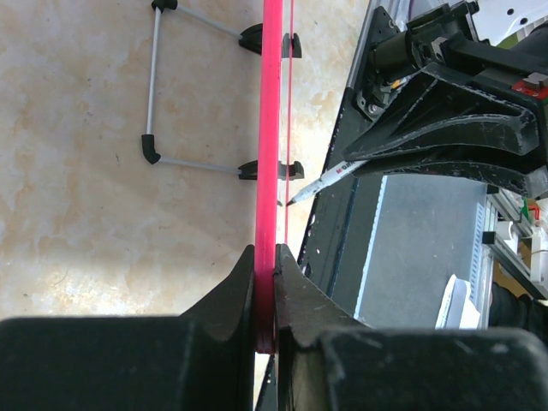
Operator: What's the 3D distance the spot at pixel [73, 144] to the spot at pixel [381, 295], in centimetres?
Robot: Roughly 44.2 centimetres in a straight line.
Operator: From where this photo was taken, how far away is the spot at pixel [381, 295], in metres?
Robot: 0.540 metres from the camera.
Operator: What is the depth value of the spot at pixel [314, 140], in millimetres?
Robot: 474 millimetres or so.
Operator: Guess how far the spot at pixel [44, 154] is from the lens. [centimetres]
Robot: Looks like 26.8 centimetres.
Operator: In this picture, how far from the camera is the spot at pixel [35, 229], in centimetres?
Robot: It's roughly 26.0 centimetres from the lens.
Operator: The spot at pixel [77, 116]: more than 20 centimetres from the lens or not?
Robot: yes
